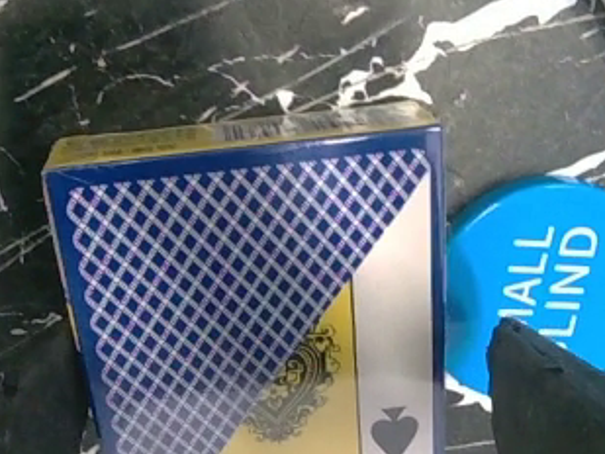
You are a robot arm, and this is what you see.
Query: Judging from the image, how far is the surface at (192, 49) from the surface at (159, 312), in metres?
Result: 0.046m
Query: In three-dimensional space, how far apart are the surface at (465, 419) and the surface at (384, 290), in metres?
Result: 0.056m
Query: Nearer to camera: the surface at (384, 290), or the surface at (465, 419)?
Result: the surface at (384, 290)
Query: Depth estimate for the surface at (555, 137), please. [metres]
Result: 0.152m
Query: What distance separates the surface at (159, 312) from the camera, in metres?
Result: 0.131m
